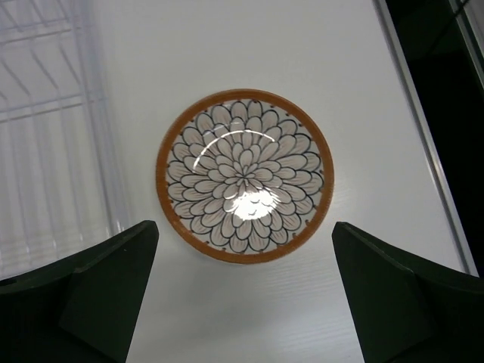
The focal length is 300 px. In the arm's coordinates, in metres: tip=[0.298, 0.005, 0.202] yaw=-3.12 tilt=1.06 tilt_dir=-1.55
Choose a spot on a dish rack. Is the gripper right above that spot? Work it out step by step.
Dish rack: at (63, 203)
Going straight down, the gripper lands at: (243, 238)
Gap right in the image ≈ -0.218 m
Gap up in the image ≈ 0.042 m
Image right, in the arm's axes = (cos(yaw), sin(yaw)) = (cos(-3.12), sin(-3.12)) = (-1.000, -0.022)
Image up, in the arm's axes = (-sin(yaw), cos(yaw)) = (0.022, -1.000)
Move = gap right · image right + gap up · image up = -0.218 · (-1.000, -0.022) + 0.042 · (0.022, -1.000) = (0.219, -0.037) m
New position = tip + move = (0.298, 0.005) + (0.219, -0.037) = (0.517, -0.032) m
Length of the move = √(0.219² + (-0.037)²) = 0.222 m
Lined up (within 0.02 m)? 0.222 ≥ 0.02, so no
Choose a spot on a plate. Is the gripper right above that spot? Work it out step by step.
Plate: at (246, 177)
Going straight down, the gripper lands at: (243, 238)
Gap right in the image ≈ 0.004 m
Gap up in the image ≈ 0.074 m
Image right, in the arm's axes = (cos(yaw), sin(yaw)) = (cos(-3.12), sin(-3.12)) = (-1.000, -0.022)
Image up, in the arm's axes = (-sin(yaw), cos(yaw)) = (0.022, -1.000)
Move = gap right · image right + gap up · image up = 0.004 · (-1.000, -0.022) + 0.074 · (0.022, -1.000) = (-0.002, -0.074) m
New position = tip + move = (0.298, 0.005) + (-0.002, -0.074) = (0.296, -0.069) m
Length of the move = √((-0.002)² + (-0.074)²) = 0.074 m
Lined up (within 0.02 m)? 0.074 ≥ 0.02, so no
